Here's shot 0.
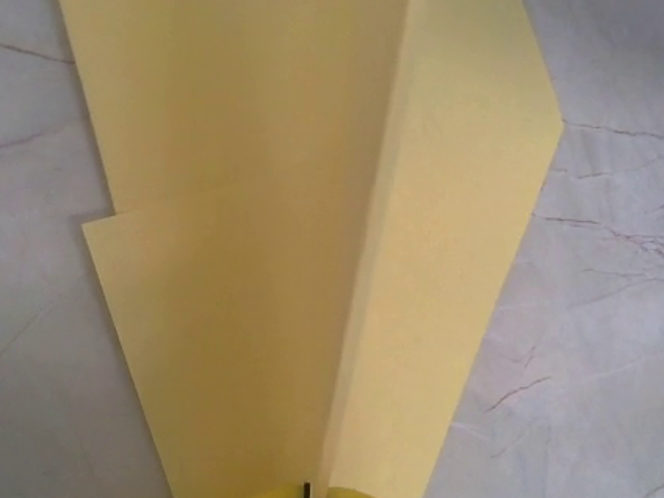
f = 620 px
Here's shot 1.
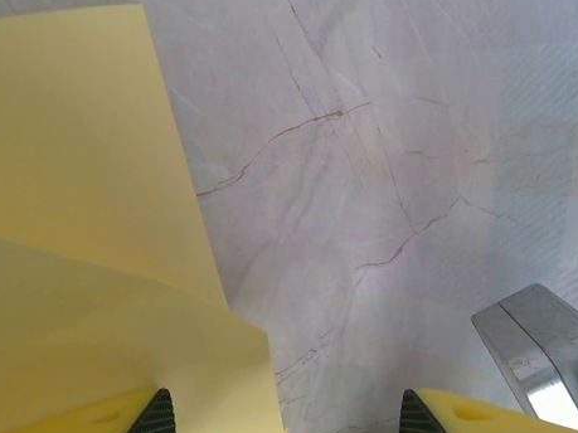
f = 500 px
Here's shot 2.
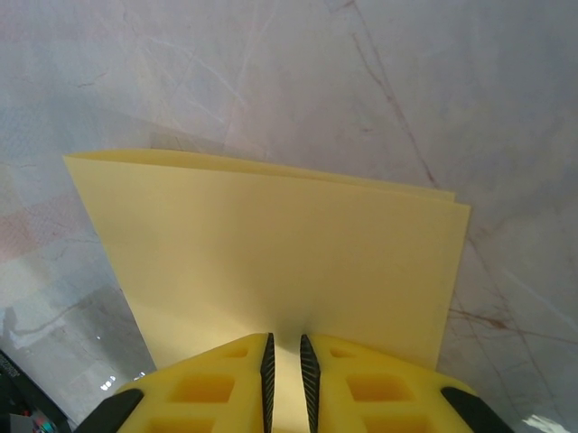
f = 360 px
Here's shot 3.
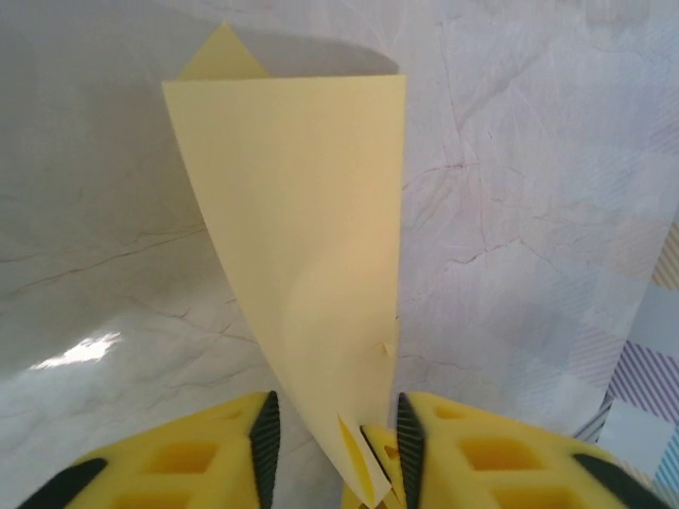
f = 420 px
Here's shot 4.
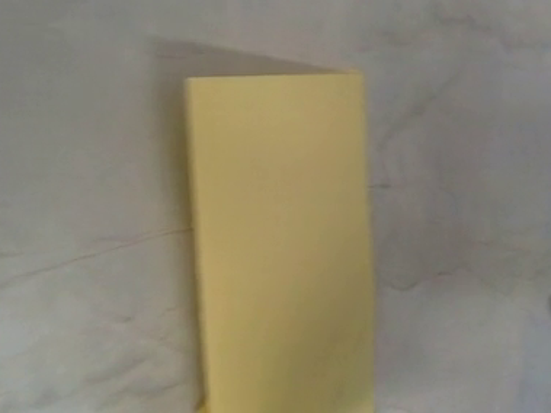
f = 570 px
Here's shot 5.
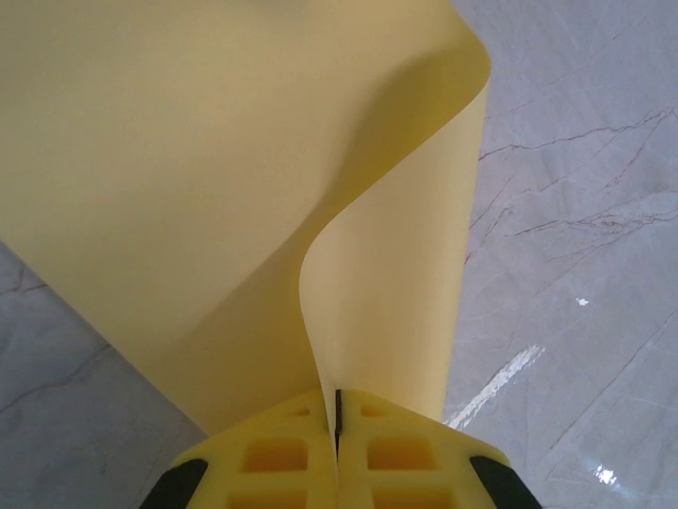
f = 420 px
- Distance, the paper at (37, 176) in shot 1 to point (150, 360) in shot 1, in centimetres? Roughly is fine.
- Straight line: 4 cm.
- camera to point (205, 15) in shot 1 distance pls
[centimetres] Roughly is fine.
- It's roughly 9 cm from the lens.
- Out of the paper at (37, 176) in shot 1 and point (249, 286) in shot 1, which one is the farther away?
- Point (249, 286) in shot 1 is the more distant one.
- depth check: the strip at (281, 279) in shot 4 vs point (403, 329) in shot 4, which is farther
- That would be point (403, 329) in shot 4.
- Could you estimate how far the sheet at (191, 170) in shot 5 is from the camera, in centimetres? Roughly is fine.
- It's 8 cm away.
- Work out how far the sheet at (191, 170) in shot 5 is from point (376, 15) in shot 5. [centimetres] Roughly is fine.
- My estimate is 5 cm.
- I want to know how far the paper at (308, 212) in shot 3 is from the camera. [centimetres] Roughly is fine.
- It's roughly 13 cm from the lens.
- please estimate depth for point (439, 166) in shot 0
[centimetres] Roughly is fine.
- The camera is 12 cm from point (439, 166) in shot 0.
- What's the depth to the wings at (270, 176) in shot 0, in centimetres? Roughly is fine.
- Approximately 10 cm.
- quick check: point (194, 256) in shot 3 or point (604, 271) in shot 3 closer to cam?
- Point (194, 256) in shot 3, I think.
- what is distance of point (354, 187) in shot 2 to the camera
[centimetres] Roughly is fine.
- I'd say 6 cm.
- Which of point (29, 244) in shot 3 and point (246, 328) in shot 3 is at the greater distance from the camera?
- point (246, 328) in shot 3
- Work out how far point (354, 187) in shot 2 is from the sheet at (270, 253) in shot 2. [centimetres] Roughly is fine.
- I'd say 3 cm.
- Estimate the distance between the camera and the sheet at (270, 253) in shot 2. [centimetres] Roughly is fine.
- Somewhere near 8 cm.
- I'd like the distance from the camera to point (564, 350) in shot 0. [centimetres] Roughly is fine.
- It's 13 cm away.
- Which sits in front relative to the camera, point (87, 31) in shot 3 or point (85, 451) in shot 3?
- point (87, 31) in shot 3
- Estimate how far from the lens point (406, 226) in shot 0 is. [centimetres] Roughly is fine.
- Its depth is about 12 cm.
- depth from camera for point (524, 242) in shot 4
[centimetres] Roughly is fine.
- It's roughly 35 cm from the lens.
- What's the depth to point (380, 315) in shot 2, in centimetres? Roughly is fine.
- Close to 7 cm.
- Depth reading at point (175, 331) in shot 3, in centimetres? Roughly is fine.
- Close to 12 cm.
